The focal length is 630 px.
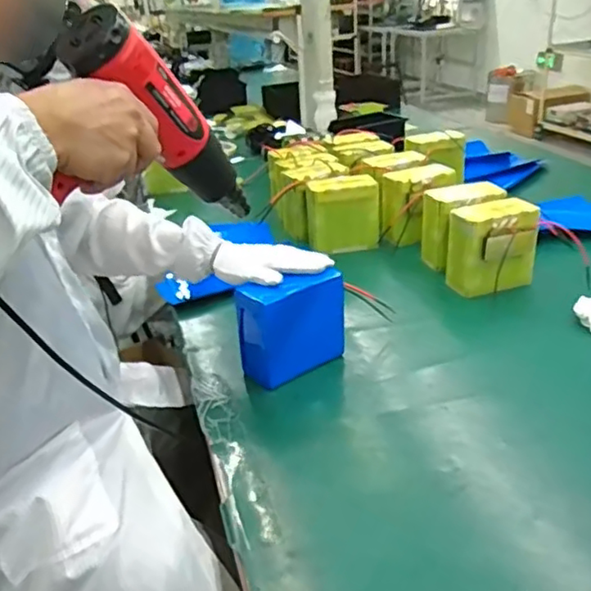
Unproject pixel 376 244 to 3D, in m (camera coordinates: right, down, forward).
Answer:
(0.175, -0.111, 1.369)

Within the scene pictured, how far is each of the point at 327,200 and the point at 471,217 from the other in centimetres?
33.2

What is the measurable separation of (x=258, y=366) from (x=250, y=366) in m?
0.029

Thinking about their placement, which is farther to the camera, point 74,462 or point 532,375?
point 532,375

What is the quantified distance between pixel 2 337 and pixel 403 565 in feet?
1.514

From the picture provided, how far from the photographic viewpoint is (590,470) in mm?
764

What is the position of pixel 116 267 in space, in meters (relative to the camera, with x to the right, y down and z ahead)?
(-0.280, -0.044, 0.980)

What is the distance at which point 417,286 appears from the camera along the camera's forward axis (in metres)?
1.193

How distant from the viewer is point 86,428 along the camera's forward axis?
781 millimetres

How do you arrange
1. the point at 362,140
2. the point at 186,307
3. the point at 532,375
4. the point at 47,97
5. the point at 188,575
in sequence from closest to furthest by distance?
the point at 47,97, the point at 188,575, the point at 532,375, the point at 186,307, the point at 362,140

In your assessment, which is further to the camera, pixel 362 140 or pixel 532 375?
pixel 362 140

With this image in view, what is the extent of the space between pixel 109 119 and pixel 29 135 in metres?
0.071

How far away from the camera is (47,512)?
2.265 ft

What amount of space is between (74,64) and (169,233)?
44.4cm

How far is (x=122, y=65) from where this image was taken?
53.7cm

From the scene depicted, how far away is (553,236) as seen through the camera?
1214mm

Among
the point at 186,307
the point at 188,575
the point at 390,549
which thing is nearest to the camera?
the point at 390,549

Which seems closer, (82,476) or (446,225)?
(82,476)

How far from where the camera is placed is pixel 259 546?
24.82 inches

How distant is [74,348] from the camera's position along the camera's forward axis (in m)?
0.753

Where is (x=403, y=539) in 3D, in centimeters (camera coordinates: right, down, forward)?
(11.3, 25.3, 64.2)

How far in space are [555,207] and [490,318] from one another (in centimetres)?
48.7

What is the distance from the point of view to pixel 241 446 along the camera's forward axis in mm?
795
